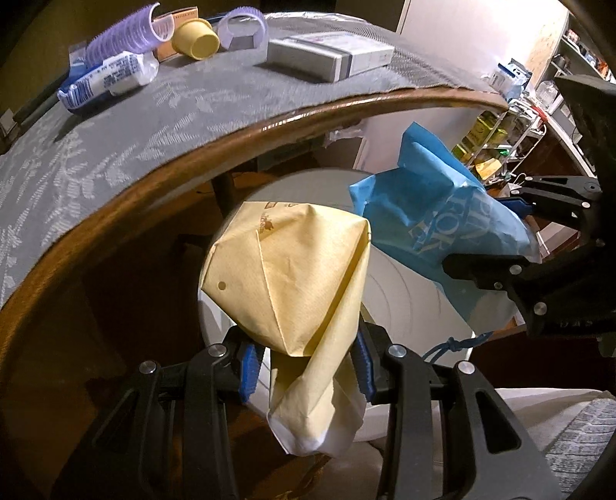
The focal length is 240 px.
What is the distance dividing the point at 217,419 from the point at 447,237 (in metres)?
0.14

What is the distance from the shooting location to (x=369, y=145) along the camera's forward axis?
1.999ft

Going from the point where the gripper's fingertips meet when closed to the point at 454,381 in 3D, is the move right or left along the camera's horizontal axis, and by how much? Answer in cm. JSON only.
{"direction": "right", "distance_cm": 5.0}

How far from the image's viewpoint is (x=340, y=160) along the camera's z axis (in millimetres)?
874

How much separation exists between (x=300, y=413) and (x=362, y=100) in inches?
5.71

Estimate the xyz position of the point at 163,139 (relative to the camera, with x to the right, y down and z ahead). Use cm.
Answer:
(-6.0, -4.8, 7.9)

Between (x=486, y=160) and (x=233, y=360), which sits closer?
(x=233, y=360)

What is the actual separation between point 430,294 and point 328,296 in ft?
0.79

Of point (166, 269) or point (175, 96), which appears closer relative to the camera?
point (175, 96)

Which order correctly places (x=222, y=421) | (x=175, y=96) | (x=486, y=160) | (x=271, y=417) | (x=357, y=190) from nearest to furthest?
(x=222, y=421)
(x=271, y=417)
(x=175, y=96)
(x=357, y=190)
(x=486, y=160)

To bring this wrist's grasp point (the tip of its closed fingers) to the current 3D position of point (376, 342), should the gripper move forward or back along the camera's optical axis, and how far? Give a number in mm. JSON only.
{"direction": "back", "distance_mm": 46}

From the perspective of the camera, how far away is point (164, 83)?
0.350ft

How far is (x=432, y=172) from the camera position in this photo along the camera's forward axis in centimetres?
11.7

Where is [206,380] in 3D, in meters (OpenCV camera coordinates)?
(-0.031, 0.040, 0.062)

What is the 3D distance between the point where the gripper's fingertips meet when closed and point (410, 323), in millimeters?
215

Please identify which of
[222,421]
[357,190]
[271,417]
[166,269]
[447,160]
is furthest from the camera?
[166,269]

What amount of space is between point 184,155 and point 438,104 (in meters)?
0.18

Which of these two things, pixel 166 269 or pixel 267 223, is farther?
pixel 166 269

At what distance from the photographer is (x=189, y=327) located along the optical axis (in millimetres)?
764

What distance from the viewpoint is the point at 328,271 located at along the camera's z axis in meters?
0.08

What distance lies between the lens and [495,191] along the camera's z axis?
4.198 ft

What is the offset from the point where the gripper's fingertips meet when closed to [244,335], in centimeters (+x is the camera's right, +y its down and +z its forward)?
(-2.4, -0.2, -4.3)

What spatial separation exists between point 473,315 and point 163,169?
0.581ft

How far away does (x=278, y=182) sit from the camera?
0.24m

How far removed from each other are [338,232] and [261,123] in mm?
55

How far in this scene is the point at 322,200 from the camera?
0.27 meters

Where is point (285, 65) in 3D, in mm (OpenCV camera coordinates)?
(-13, -116, 113)
